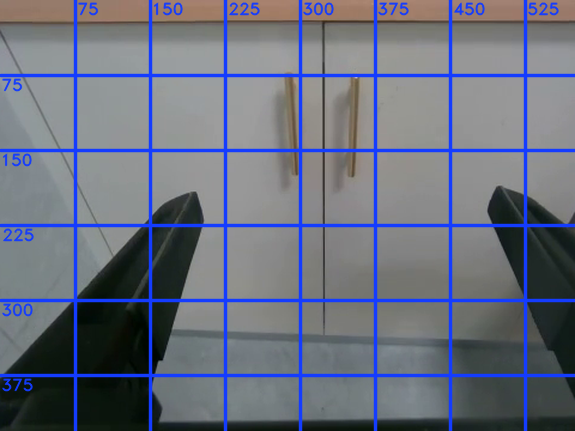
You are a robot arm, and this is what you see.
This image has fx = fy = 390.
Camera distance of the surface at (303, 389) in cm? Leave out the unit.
87.1

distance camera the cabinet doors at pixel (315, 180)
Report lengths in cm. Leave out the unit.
58.5

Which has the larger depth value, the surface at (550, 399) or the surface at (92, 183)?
surface at (550, 399)

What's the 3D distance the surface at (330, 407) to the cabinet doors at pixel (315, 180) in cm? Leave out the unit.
54.3

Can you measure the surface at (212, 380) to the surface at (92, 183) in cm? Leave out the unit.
53.2

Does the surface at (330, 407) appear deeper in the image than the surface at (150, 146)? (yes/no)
yes

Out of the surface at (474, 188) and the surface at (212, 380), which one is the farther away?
surface at (212, 380)

